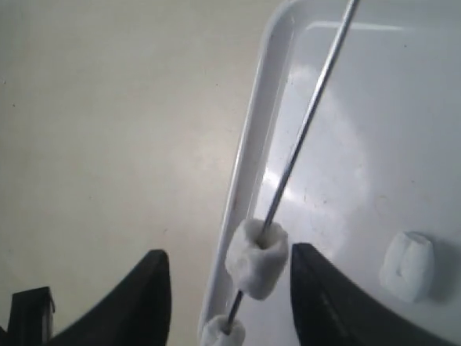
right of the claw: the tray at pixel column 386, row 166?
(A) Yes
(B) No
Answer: A
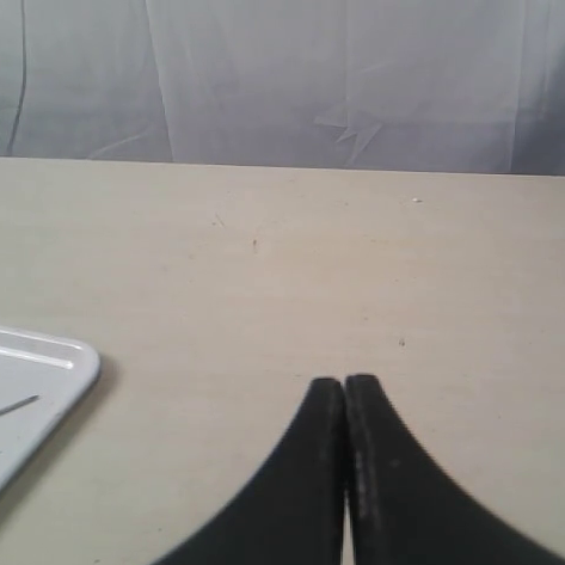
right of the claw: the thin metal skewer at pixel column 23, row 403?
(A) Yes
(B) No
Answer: B
